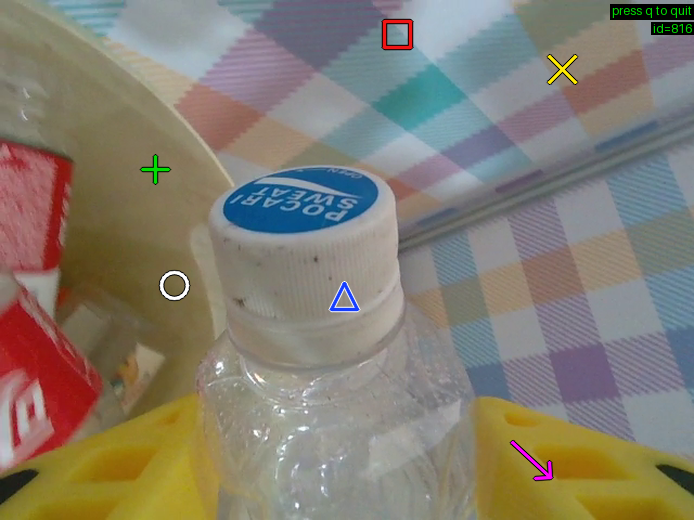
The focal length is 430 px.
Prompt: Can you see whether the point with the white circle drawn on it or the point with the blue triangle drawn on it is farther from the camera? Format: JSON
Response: {"answer": "point with the white circle drawn on it"}

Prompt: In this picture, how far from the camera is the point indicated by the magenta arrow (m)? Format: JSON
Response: {"answer_m": 0.061}

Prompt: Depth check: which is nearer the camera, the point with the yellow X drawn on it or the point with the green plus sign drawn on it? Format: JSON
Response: {"answer": "point with the green plus sign drawn on it"}

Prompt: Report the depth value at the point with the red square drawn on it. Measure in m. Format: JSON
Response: {"answer_m": 0.411}

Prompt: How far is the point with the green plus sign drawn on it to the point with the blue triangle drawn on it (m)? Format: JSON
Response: {"answer_m": 0.194}

